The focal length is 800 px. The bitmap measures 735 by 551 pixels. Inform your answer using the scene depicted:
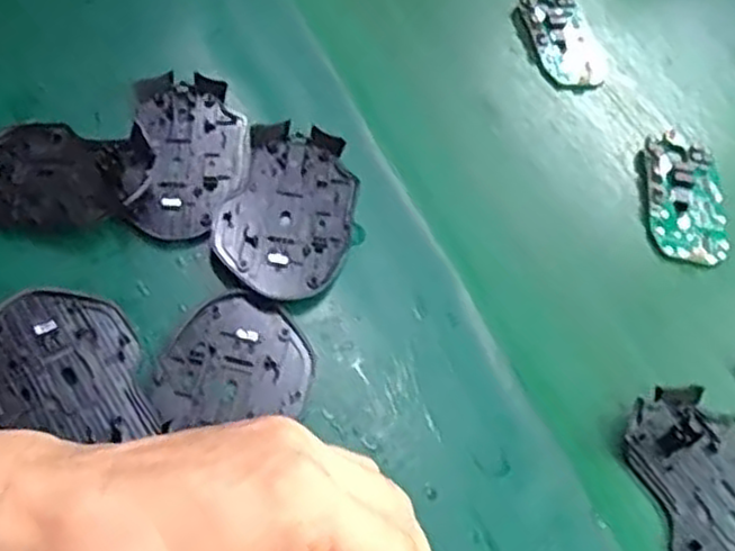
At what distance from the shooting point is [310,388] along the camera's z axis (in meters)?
0.399

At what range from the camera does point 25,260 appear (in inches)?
16.00

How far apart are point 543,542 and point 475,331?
0.106 m

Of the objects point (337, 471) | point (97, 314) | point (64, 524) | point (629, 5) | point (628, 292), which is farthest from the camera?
point (629, 5)

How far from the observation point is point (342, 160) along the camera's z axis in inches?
18.47

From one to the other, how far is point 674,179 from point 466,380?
19.8 cm

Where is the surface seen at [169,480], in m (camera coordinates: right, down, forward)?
(-0.055, 0.056, 0.220)

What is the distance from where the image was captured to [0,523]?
0.681 feet

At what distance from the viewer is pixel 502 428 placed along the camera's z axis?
403 millimetres

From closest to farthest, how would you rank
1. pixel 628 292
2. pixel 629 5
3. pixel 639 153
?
pixel 628 292 < pixel 639 153 < pixel 629 5

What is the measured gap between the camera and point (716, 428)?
424 mm

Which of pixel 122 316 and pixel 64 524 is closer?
pixel 64 524

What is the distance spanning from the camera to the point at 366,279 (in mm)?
432

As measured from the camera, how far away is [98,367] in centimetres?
38.5

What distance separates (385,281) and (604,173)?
17.2cm

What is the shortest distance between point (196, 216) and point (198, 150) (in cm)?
4.8

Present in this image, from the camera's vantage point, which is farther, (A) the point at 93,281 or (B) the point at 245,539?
(A) the point at 93,281

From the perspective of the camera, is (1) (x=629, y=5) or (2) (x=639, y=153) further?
(1) (x=629, y=5)

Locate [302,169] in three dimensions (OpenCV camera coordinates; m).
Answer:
(-0.039, -0.063, 0.463)

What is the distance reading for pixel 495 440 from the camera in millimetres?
400

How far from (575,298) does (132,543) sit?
0.306 meters

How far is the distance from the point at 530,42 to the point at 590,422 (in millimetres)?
276

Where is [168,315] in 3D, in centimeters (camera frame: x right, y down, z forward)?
(-10.4, 2.0, 40.8)
